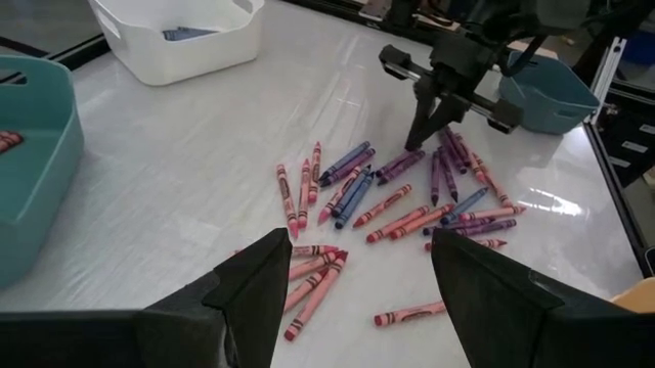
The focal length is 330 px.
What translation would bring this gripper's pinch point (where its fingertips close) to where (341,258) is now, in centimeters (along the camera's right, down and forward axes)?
(0.0, 4.7, 19.9)

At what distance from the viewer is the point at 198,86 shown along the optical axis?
1.534 ft

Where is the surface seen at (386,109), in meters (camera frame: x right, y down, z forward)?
(0.088, -0.123, 0.525)

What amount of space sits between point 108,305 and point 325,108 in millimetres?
355

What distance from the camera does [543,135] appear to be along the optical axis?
22.18 inches

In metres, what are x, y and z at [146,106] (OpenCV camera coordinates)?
(-0.233, -0.102, 0.418)

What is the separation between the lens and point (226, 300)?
0.062m

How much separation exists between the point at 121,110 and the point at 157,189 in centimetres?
14.3

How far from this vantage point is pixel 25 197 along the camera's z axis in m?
0.300

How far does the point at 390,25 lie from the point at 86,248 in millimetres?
704

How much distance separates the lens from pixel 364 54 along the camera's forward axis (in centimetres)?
64.7

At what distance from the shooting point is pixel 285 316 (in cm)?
27.0

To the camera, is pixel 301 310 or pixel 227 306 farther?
pixel 301 310

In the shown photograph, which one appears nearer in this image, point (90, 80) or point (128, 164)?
point (128, 164)

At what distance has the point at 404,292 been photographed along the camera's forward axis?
30.6 cm

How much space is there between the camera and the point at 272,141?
16.43 inches

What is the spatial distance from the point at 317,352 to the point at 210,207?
0.172 meters

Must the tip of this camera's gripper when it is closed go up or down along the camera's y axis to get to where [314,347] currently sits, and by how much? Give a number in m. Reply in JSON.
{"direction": "down", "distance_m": 0.106}

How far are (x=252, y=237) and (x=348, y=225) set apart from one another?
9.9 cm

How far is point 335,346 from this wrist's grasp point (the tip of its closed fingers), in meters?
0.186

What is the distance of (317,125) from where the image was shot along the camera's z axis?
45.9 centimetres

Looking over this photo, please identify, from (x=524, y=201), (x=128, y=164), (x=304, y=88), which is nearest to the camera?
(x=128, y=164)

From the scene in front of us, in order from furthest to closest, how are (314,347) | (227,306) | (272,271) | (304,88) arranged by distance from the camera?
1. (304,88)
2. (314,347)
3. (272,271)
4. (227,306)

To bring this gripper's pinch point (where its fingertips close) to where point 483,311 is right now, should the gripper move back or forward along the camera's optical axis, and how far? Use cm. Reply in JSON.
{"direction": "back", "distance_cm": 3.4}

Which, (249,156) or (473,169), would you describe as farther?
(473,169)

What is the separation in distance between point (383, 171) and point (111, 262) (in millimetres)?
292

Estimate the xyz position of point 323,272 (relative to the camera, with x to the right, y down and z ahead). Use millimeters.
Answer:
(-6, 76, 297)
